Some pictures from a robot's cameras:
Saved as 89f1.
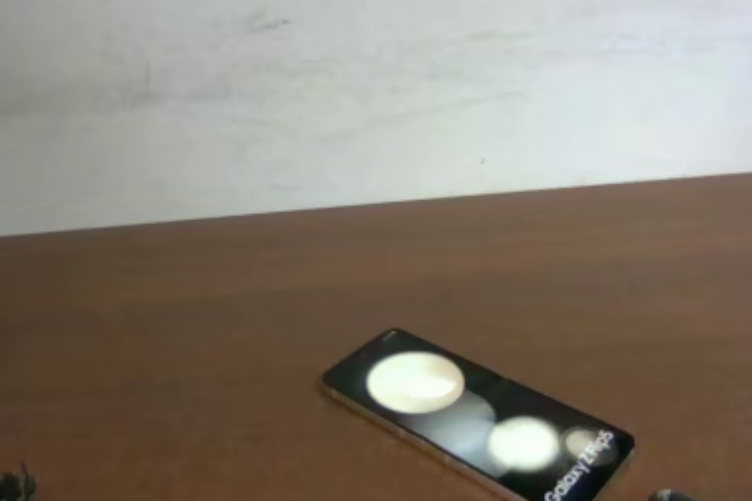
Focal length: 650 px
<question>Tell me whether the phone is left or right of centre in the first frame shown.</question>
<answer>right</answer>
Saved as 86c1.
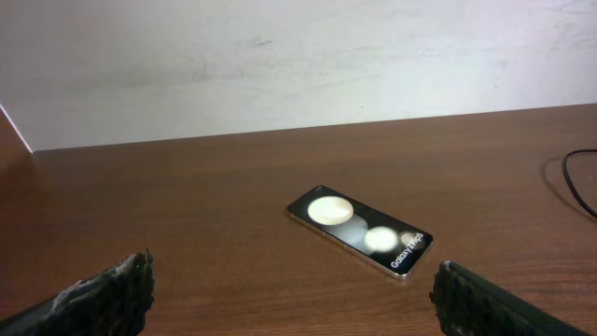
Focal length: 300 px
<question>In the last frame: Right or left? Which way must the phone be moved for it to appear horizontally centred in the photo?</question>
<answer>left</answer>
